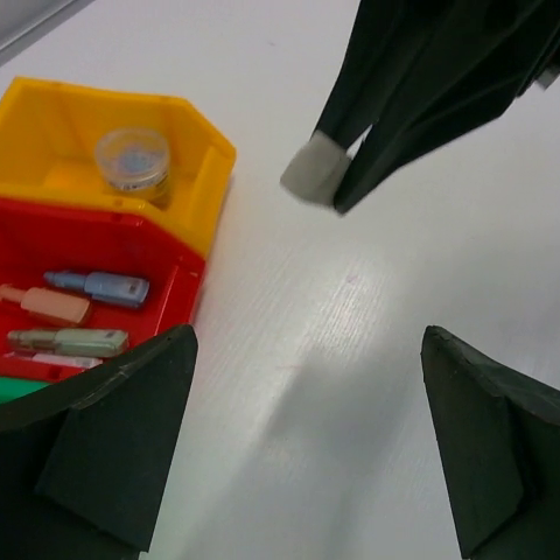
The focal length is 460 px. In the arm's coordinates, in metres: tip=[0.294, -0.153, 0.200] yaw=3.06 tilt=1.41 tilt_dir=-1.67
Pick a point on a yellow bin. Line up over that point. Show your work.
Yellow bin: at (32, 152)
Where the gripper would land: (292, 450)
Offset right in the picture ≈ -0.227 m
Offset up in the picture ≈ 0.229 m
Picture right, in the arm's axes = (cos(yaw), sin(yaw)) = (cos(3.06), sin(3.06)) = (-0.997, 0.082)
Picture up, in the arm's axes = (-sin(yaw), cos(yaw)) = (-0.082, -0.997)
Move = offset right · picture right + offset up · picture up = -0.227 · (-0.997, 0.082) + 0.229 · (-0.082, -0.997) = (0.208, -0.247) m
Target = tip + move = (0.294, -0.153) + (0.208, -0.247) = (0.502, -0.400) m
Distance to move = √(0.208² + (-0.247)²) = 0.323 m
Lined up to begin with (within 0.02 m)? 0.323 ≥ 0.02, so no
